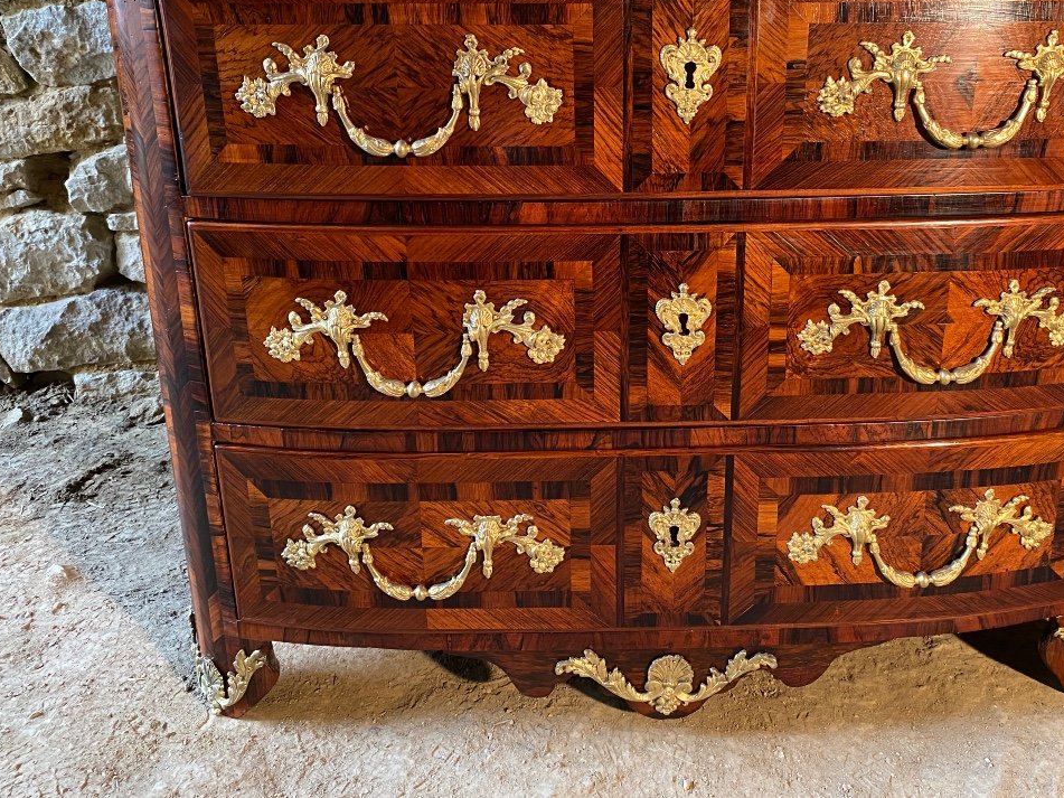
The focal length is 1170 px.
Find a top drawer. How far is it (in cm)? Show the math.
Location: (396, 81)
Edges: (171, 73), (622, 85)
Size in pixels = sqrt((622 - 171)**2 + (85 - 73)**2) = 451 px
Real size ~ 43.5 cm
Depth = focal length * real size / size in pixels = 1170 * 43.5 / 451 = 112.8 cm
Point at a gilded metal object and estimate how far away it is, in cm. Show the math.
Location: (333, 94)
Edges: (236, 92), (562, 97)
Size in pixels = sqrt((562 - 236)**2 + (97 - 92)**2) = 326 px
Real size ~ 31.3 cm
Depth = focal length * real size / size in pixels = 1170 * 31.3 / 326 = 112.3 cm
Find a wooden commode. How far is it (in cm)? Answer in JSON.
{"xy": [656, 285], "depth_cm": 118.4}
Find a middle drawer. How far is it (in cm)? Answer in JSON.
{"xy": [661, 326], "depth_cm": 119.8}
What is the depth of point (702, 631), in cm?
131.4
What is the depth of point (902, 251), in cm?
118.3
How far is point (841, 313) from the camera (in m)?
1.20
